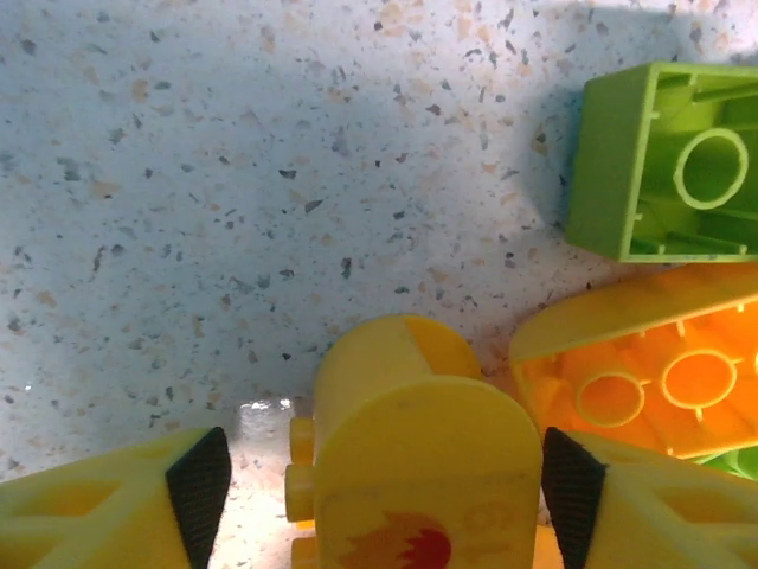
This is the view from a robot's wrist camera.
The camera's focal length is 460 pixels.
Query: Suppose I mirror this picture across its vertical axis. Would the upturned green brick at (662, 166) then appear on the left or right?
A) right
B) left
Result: B
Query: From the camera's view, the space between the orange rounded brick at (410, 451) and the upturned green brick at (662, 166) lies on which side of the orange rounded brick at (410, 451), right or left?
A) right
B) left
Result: A
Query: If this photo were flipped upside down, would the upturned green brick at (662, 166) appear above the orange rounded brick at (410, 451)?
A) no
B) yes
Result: A
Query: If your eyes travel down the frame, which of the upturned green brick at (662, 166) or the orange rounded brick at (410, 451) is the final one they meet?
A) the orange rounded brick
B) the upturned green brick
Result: A
